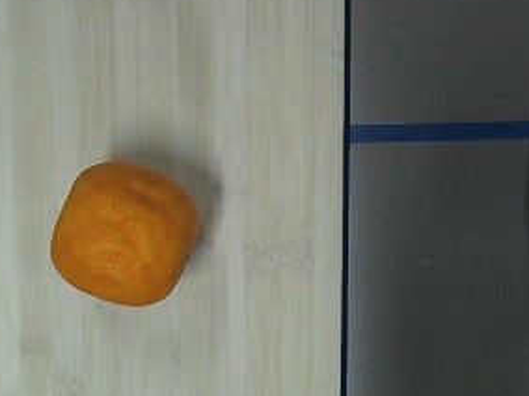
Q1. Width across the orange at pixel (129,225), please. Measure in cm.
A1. 6.4 cm

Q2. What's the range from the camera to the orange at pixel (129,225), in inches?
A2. 16.2 in

